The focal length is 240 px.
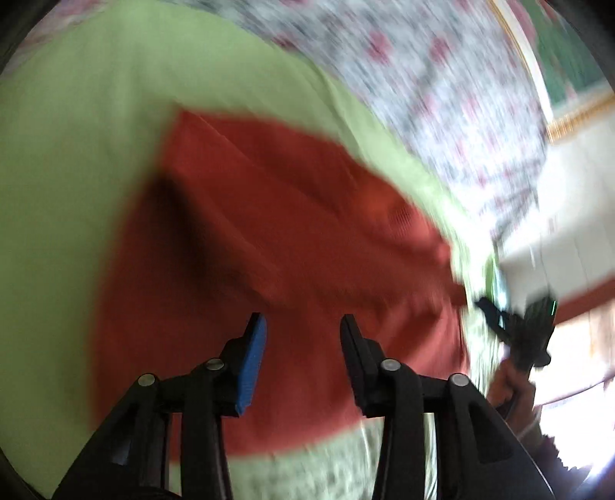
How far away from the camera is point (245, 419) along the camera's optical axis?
13.3 cm

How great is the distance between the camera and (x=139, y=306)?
11.5 cm

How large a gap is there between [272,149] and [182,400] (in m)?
0.20

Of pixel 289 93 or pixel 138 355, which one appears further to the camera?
pixel 289 93

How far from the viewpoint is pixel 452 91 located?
0.27 m

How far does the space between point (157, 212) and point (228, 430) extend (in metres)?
0.15

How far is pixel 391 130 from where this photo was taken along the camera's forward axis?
0.34 metres

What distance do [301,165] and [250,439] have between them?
23.5 cm

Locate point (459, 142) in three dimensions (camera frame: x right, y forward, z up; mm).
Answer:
(319, 368, 235)

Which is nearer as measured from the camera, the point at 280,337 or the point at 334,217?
the point at 280,337

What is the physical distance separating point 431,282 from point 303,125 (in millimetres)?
281

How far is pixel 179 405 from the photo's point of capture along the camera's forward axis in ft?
0.21

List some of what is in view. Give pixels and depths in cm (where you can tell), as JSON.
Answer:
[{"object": "rust-orange knit sweater", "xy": [292, 239], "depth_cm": 19.5}, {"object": "green sheet", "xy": [69, 161]}]

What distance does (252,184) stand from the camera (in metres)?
0.18

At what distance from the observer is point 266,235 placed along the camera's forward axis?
18.3 cm

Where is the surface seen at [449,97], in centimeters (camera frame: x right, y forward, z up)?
(24.9, 28.0, 27.1)

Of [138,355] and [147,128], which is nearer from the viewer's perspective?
[138,355]

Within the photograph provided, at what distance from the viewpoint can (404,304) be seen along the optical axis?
26.0cm
